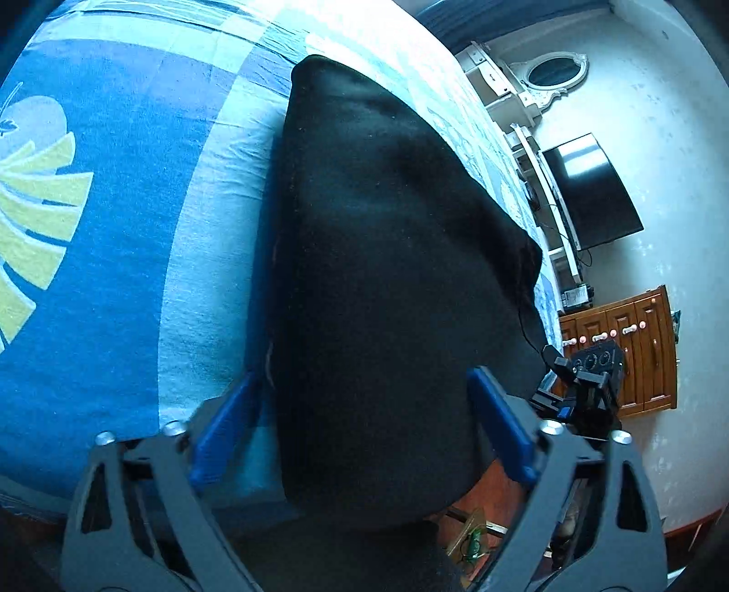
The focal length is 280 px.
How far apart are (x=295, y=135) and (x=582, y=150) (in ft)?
7.515

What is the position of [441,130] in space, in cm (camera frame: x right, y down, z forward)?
(11.6, -24.5, 36.0)

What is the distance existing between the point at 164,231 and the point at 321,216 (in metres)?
0.067

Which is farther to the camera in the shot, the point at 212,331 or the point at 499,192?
the point at 499,192

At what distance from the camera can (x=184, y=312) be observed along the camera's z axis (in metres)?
0.092

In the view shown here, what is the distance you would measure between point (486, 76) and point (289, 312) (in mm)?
2806

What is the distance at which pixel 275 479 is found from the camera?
0.096 meters

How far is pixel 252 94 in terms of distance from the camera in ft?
0.450

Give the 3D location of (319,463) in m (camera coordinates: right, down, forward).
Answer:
(-0.016, 0.062, 0.089)

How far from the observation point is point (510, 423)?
0.077 meters

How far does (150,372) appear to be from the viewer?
7.6cm

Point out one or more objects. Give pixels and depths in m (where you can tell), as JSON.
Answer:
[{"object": "wooden cabinet", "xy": [634, 346]}, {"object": "dark TV", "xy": [588, 191], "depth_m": 1.349}, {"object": "blue patterned sheet", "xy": [114, 227]}]

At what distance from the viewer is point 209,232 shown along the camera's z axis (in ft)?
0.349

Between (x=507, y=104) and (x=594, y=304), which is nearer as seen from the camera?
(x=594, y=304)

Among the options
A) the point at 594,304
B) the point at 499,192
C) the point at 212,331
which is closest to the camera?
the point at 212,331

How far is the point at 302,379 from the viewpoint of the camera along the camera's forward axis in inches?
3.72

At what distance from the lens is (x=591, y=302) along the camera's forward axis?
1362 millimetres

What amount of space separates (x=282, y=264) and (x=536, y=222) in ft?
6.409
